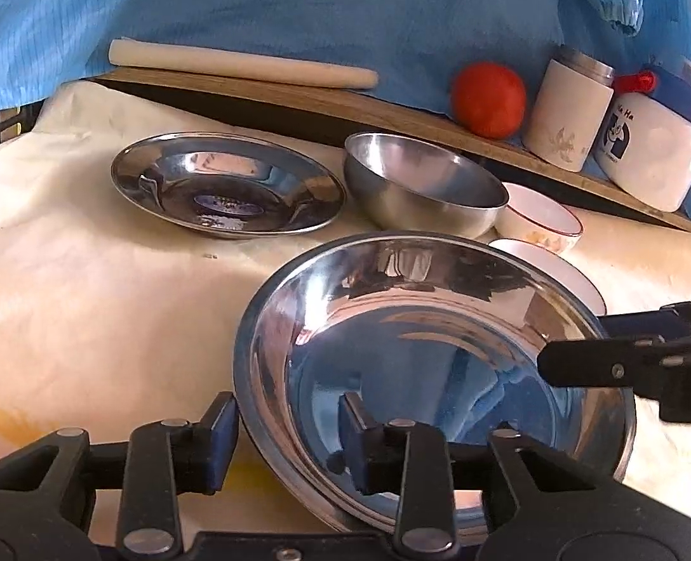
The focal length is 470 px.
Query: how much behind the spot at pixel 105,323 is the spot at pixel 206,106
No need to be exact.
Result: Close to 7 in.
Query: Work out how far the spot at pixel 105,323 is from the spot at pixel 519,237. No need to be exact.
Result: Approximately 12 in.
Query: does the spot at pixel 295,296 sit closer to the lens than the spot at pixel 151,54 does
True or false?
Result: True.
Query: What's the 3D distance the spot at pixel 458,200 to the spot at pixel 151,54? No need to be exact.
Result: About 11 in apart.
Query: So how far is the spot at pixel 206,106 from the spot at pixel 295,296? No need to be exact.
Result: 10 in
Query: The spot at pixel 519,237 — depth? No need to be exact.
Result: About 14 in from the camera.
